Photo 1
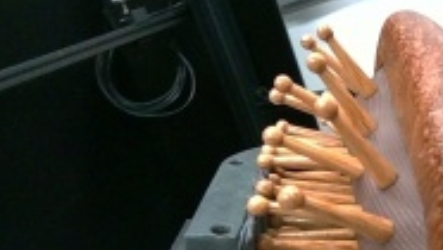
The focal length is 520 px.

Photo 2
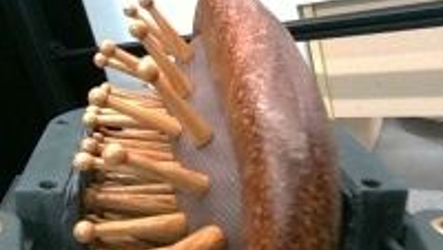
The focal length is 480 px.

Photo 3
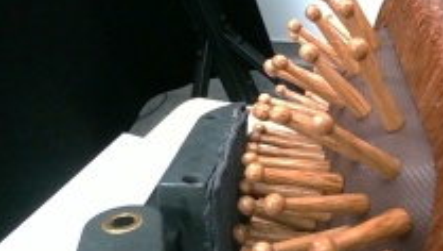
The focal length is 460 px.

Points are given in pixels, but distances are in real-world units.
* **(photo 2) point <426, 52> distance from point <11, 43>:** 1.17m
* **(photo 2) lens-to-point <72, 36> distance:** 1.40m
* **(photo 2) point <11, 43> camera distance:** 1.43m
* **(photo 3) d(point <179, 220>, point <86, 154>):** 1.50m
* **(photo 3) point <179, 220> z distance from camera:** 0.08m
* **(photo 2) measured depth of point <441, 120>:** 1.88m
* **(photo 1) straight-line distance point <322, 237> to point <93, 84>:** 1.39m
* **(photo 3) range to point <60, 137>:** 1.45m
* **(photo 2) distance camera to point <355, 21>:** 0.97m
